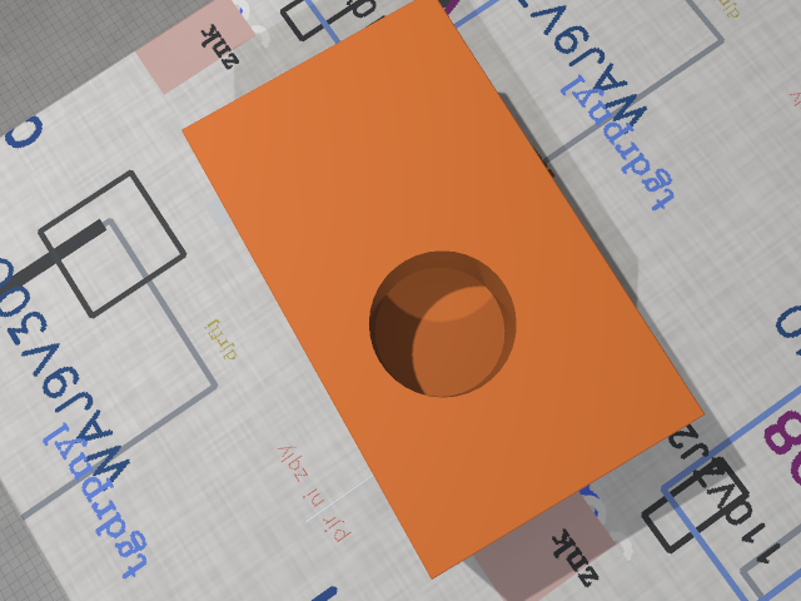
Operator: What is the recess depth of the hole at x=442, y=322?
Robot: Approx. 33 mm
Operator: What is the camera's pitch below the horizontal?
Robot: Approx. 82 deg
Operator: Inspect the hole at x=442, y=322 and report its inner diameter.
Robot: Approx. 55 mm
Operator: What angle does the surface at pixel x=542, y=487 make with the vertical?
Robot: Approx. 90 deg
